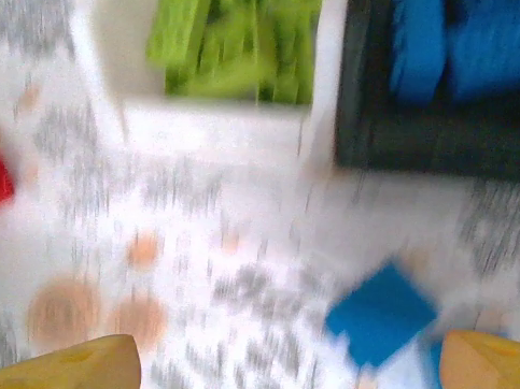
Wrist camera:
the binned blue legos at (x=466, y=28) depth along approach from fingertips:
16.8 centimeters
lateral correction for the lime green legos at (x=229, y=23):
left by 3.0 centimeters
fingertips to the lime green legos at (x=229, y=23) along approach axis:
17.2 centimeters
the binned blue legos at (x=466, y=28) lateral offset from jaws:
right by 9.6 centimeters
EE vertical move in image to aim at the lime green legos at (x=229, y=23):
up
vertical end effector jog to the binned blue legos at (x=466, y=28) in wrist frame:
up by 5.8 centimeters
